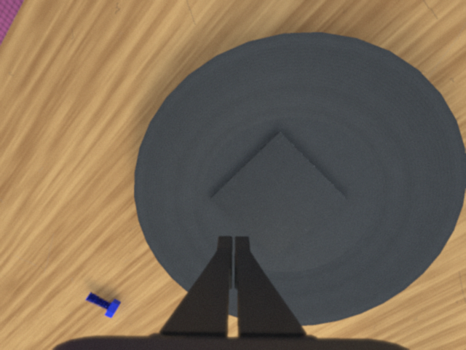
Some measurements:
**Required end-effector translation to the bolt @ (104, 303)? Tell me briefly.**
Head 145 millimetres to the left, 152 millimetres down and 113 millimetres forward.

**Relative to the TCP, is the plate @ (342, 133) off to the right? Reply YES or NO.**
YES

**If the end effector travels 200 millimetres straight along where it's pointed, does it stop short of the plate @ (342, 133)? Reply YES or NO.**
NO

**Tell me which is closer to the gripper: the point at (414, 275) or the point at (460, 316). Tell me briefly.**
That's the point at (414, 275).

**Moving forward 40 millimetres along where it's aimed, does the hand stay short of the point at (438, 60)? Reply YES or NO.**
YES

